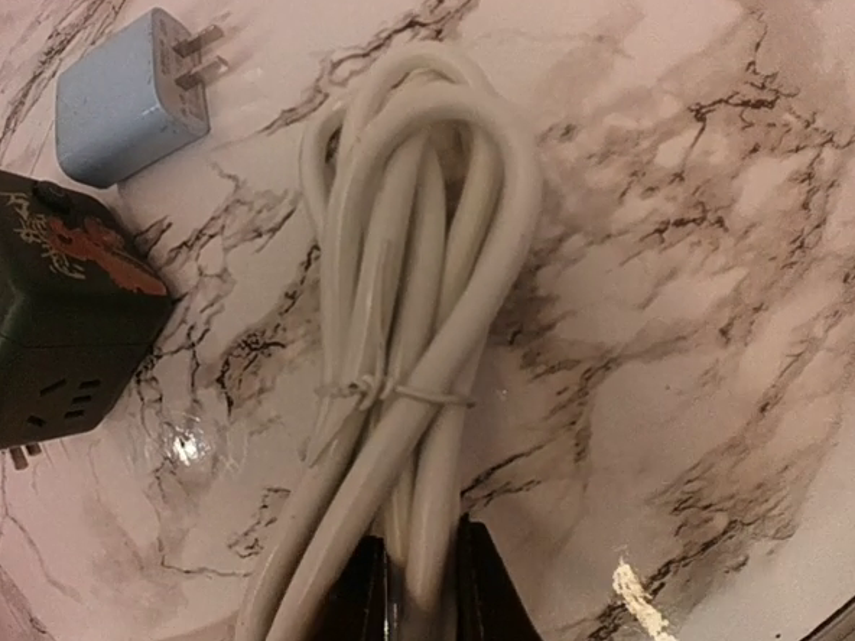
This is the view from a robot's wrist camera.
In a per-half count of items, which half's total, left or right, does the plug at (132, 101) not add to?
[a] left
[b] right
[b] right
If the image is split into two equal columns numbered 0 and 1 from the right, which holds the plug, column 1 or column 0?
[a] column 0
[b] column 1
[b] column 1
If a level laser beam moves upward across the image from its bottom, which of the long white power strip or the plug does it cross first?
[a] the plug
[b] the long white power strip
[b] the long white power strip
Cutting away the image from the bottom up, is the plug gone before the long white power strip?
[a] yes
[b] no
[b] no
